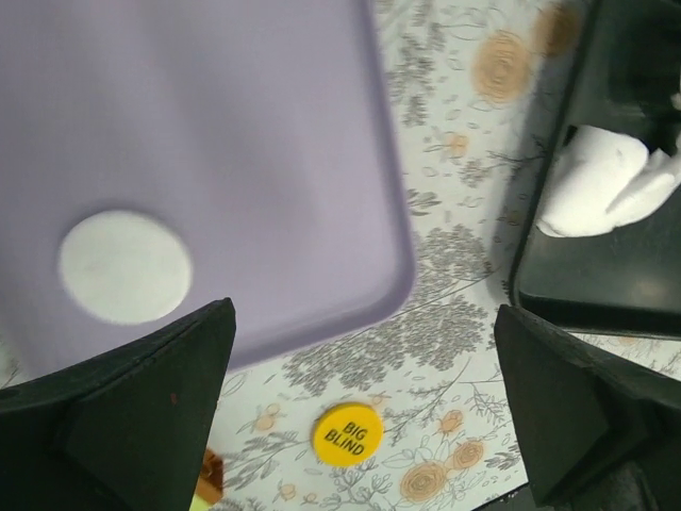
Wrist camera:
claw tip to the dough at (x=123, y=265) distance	15.8 cm
